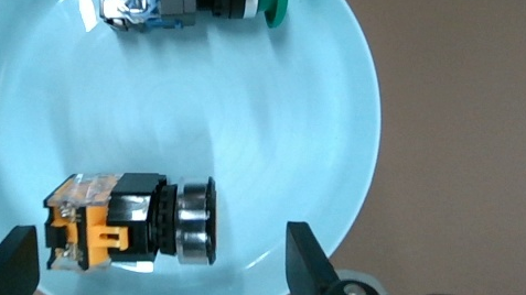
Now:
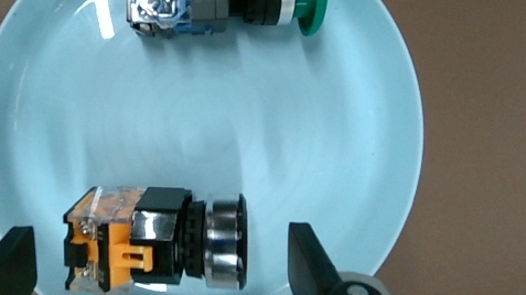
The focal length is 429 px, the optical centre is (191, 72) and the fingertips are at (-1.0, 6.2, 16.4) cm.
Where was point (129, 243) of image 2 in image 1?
[106, 225]
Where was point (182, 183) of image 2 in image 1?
[157, 168]
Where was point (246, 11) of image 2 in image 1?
[213, 5]
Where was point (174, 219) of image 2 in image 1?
[148, 201]
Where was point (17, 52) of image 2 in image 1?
out of view
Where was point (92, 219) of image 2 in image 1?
[70, 203]
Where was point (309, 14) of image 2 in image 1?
[272, 8]
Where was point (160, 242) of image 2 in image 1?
[134, 222]
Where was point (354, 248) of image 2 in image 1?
[319, 224]
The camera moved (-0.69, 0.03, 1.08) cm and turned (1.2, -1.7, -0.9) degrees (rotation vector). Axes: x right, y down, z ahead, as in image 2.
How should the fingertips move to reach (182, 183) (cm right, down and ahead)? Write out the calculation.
In image 1: (157, 168)
Lens distortion: small
With the camera's turn undone = (157, 168) rotated by (-1.2, 1.7, 0.9) degrees = (168, 177)
Disparity in x = 168 − 182 = -14 px
Pixels from centre = 168 − 191 = -23 px
Depth = (focal length × move right − pixels from centre × move ahead) / disparity = (429 × (-0.69) − (-23) × 1.08) / (-14) = (-296.01 − (-24.84)) / (-14) = -271.17 / (-14) = 19.4 cm
Right of the camera = (x − centre x) × depth / focal length = (182 − 191) × 19.4 / 429 = -0.4 cm
Down from the camera = (y − centre y) × depth / focal length = (183 − 72) × 19.4 / 429 = 5.0 cm
Offset = (right, down, depth) − fingertips = (-0.4, 5.0, 19.4) − (-1.0, 6.2, 16.4) = (0.6, -1.2, 3.0) cm
Between the fingers? no
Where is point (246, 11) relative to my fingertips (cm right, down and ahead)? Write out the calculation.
In image 1: (213, 5)
Lens distortion: small
With the camera's turn undone = (213, 5) rotated by (-1.2, 1.7, 0.9) degrees = (227, 15)
Disparity in x = 227 − 246 = -19 px
Pixels from centre = 227 − 191 = 36 px
Depth = (focal length × move right − pixels from centre × move ahead) / disparity = (429 × (-0.69) − 36 × 1.08) / (-19) = (-296.01 − 38.88) / (-19) = -334.89 / (-19) = 17.6 cm
Right of the camera = (x − centre x) × depth / focal length = (246 − 191) × 17.6 / 429 = 2.3 cm
Down from the camera = (y − centre y) × depth / focal length = (11 − 72) × 17.6 / 429 = -2.5 cm
Offset = (right, down, depth) − fingertips = (2.3, -2.5, 17.6) − (-1.0, 6.2, 16.4) = (3.3, -8.7, 1.2) cm
Between the fingers? no
